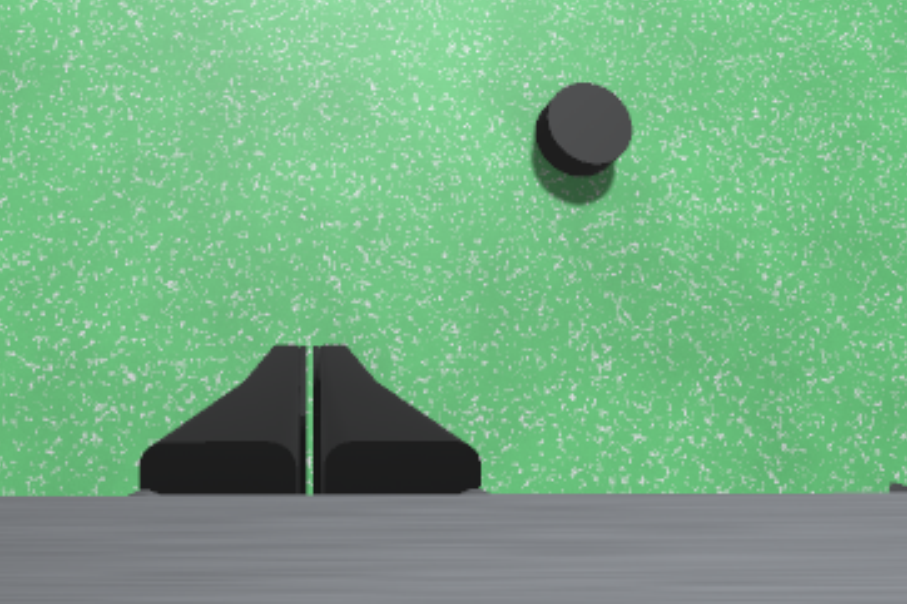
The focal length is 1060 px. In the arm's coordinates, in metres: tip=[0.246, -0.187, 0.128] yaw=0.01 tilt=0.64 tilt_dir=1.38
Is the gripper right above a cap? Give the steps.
Cap: at (582, 129)
Spot straight below the gripper: (230, 473)
Offset right in the image ≈ 0.120 m
Offset up in the image ≈ 0.117 m
Image right, in the arm's axes = (cos(yaw), sin(yaw)) = (cos(0.01), sin(0.01)) = (1.000, 0.010)
Image up, in the arm's axes = (-sin(yaw), cos(yaw)) = (-0.010, 1.000)
Move = offset right × image right + offset up × image up = 0.120 × (1.000, 0.010) + 0.117 × (-0.010, 1.000) = (0.119, 0.118) m
Goal = tip + move = (0.246, -0.187) + (0.119, 0.118) = (0.365, -0.069) m
Distance to move = √(0.119² + 0.118²) = 0.168 m
Lined up (within 0.02 m)? 0.168 ≥ 0.02, so no
